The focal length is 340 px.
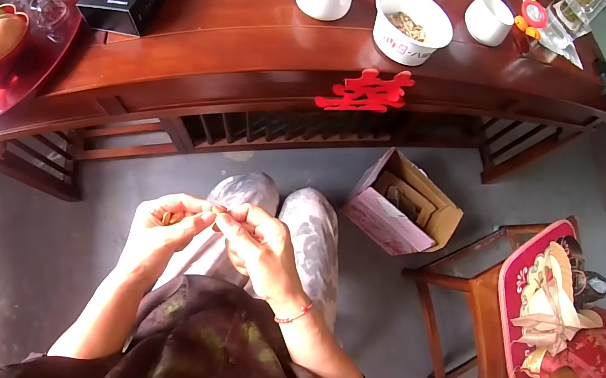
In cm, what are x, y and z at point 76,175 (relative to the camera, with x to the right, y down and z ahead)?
(-77.8, -5.7, 98.7)

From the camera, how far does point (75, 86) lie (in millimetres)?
388

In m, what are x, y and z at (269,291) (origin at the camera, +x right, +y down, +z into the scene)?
(-0.034, 0.111, 0.356)

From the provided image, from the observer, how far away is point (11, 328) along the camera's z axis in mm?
814

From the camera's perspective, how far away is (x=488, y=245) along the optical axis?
3.656 ft

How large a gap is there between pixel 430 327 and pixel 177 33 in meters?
1.055

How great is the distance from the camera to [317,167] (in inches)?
47.34

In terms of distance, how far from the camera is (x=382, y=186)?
100.7 cm

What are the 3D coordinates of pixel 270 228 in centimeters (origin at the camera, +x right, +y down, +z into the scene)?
(-3.6, 4.3, 37.3)

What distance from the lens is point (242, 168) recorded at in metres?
1.139

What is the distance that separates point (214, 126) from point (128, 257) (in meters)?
0.679

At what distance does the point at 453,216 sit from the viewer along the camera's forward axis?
93.5cm

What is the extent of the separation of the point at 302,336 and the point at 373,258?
829 mm

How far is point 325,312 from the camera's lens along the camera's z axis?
21.97 inches

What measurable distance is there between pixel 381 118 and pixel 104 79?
81.3 cm

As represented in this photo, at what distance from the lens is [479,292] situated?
2.344 feet
